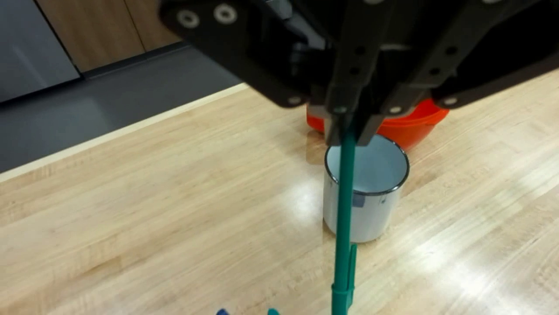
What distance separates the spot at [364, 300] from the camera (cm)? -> I'd estimate 31 cm.
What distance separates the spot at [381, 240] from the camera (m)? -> It's roughly 0.35 m from the lens.
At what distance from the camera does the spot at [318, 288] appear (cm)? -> 32 cm from the camera.
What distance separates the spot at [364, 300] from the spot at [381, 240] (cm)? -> Best guess: 7 cm.
